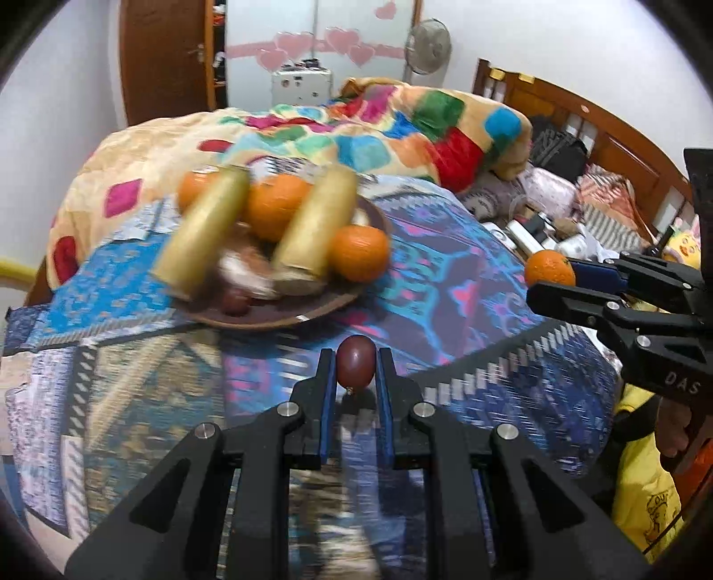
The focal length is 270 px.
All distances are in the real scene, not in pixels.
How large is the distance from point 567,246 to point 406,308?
24.49 inches

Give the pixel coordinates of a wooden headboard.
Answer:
[601,134]

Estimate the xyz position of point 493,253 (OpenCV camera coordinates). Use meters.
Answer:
(0.133, -0.033, 0.245)

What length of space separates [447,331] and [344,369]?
0.096 m

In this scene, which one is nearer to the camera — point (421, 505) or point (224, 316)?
point (421, 505)

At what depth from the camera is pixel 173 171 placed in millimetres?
397

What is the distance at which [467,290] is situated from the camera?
0.691ft

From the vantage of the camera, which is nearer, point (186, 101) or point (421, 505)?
point (421, 505)

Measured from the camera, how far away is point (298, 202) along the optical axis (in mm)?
201

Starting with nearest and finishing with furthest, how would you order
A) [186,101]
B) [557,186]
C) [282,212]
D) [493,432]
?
[493,432] < [282,212] < [557,186] < [186,101]

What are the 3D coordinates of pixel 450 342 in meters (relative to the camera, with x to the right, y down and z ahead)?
(0.063, 0.037, 0.176)

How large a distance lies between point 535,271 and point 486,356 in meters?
0.072

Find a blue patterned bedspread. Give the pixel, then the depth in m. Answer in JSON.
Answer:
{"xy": [445, 267], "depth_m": 0.228}

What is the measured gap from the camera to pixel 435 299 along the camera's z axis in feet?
0.665

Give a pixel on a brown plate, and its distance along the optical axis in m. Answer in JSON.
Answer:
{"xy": [329, 304], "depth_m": 0.164}

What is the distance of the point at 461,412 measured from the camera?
140 millimetres

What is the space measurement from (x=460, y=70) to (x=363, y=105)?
43.41 inches

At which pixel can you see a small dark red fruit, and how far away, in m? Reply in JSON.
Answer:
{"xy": [355, 366], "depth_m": 0.113}

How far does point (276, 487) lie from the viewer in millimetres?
49

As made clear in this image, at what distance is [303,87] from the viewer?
126.9 centimetres

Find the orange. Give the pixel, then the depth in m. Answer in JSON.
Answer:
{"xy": [550, 267], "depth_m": 0.118}

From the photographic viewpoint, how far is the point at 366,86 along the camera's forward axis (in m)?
0.846
